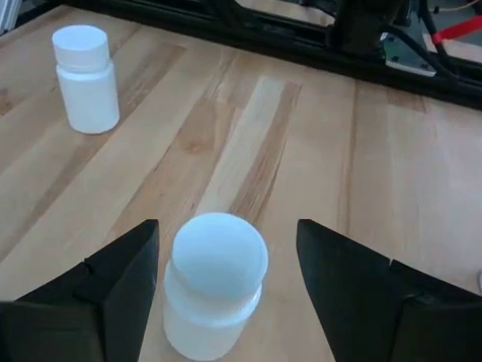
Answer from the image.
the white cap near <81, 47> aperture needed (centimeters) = 3.4
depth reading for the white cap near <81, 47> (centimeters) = 21.6
